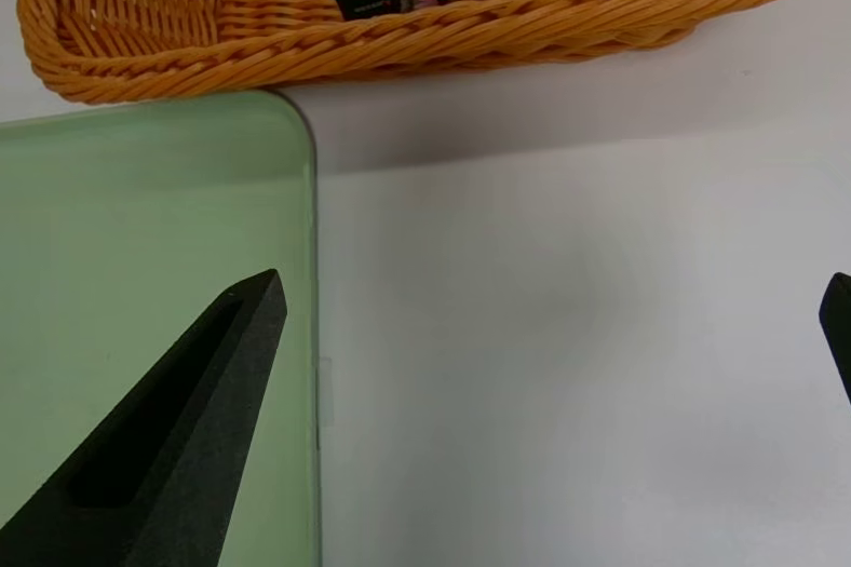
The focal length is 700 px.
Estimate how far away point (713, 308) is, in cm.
29.0
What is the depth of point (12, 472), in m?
0.342
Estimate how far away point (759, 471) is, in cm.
27.8
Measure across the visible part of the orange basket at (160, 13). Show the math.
Actual span ≈ 25.1 cm
Edges: (19, 18), (706, 18)
Span in the image = 706 − 19 = 687 px
